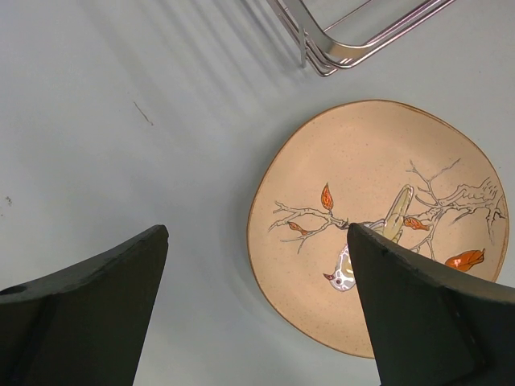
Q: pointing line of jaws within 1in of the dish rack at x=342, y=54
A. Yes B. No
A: B. No
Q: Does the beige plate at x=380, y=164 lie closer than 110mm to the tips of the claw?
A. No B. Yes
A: A. No
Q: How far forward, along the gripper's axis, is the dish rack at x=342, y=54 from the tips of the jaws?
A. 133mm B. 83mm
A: B. 83mm
